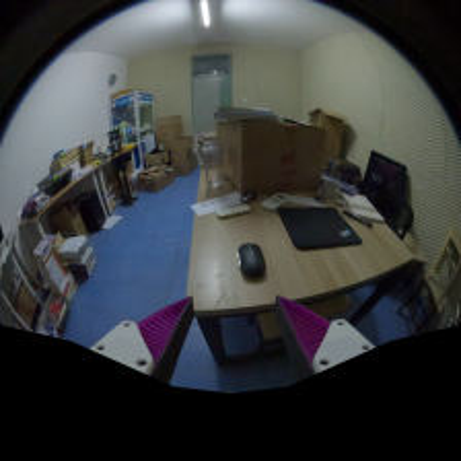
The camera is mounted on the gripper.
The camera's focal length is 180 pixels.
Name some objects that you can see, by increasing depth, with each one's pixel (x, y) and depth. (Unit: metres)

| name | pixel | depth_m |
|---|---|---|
| black computer mouse | [252, 262] | 0.384 |
| black mouse pad | [307, 227] | 0.532 |
| large brown cardboard box | [258, 155] | 0.643 |
| white paper sheet | [210, 206] | 0.656 |
| open notebook | [359, 204] | 0.661 |
| clear plastic jar | [210, 151] | 0.686 |
| white paper sheet | [309, 202] | 0.693 |
| black trash bin | [91, 210] | 1.622 |
| large brown cardboard box | [334, 124] | 1.739 |
| white paper sheet | [112, 221] | 1.962 |
| large brown cardboard box | [155, 178] | 2.531 |
| large brown cardboard box | [167, 130] | 2.819 |
| large brown cardboard box | [184, 159] | 3.081 |

